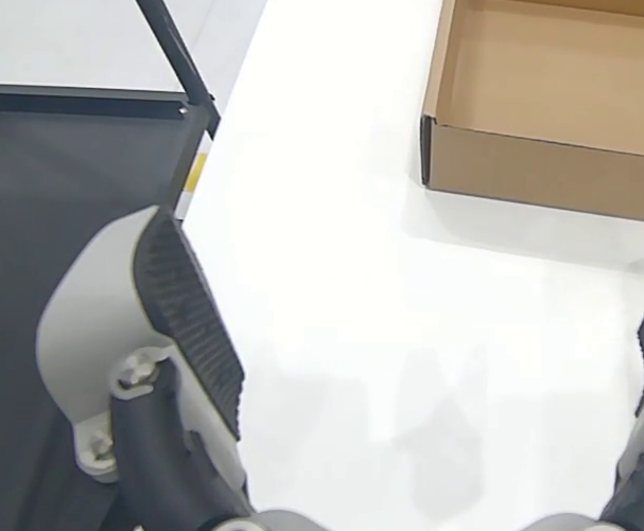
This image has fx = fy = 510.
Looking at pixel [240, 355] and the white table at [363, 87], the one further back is the white table at [363, 87].
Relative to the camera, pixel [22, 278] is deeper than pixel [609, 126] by 24.6 centimetres.
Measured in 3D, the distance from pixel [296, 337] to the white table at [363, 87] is 19.1 centimetres.
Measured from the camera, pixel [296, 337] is 29.0 centimetres away.
